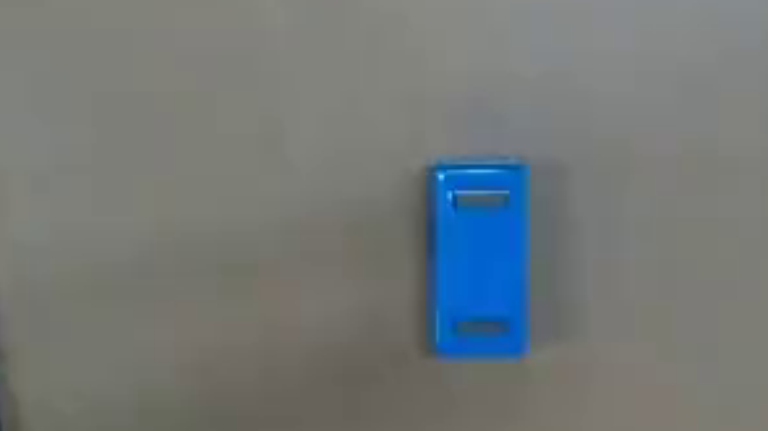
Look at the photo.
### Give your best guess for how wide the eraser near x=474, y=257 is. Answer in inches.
2.2

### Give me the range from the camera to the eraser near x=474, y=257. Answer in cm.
55.8

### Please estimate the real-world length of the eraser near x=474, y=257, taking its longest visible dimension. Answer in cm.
11.0

